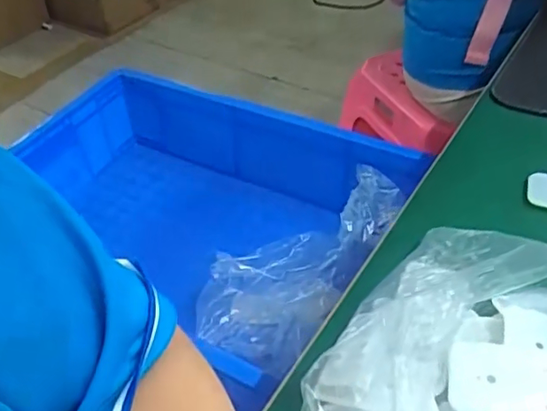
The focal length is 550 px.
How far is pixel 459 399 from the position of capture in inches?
12.87

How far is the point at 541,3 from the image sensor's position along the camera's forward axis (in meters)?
0.776

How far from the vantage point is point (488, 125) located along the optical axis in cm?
55.6

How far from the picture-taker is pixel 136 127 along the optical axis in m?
0.898

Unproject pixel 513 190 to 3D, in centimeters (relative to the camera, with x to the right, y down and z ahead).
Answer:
(20.3, -1.2, 48.7)

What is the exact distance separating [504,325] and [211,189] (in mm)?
635

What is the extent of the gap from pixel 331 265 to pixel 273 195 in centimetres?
34.1

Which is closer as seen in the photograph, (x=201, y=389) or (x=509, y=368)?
(x=201, y=389)

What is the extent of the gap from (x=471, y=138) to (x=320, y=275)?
0.198 meters

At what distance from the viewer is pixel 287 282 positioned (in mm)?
660

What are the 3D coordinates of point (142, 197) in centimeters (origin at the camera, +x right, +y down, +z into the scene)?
(-23.1, -1.3, 95.5)

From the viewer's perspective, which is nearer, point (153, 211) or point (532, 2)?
point (532, 2)

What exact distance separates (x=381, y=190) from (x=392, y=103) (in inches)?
16.66

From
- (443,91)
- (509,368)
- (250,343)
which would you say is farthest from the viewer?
(443,91)

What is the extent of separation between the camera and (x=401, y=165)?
0.743 m

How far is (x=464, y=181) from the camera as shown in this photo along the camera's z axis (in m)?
0.499

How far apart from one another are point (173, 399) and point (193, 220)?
69.4 cm

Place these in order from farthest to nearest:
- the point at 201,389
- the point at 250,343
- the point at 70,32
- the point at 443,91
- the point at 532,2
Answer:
the point at 70,32, the point at 443,91, the point at 532,2, the point at 250,343, the point at 201,389

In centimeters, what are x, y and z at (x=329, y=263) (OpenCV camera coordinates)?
(5.6, 6.0, 57.2)

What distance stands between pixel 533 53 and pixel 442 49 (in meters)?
0.203

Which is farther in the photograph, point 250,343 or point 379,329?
point 250,343

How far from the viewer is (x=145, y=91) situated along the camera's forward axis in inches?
34.31

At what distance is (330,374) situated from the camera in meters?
0.352
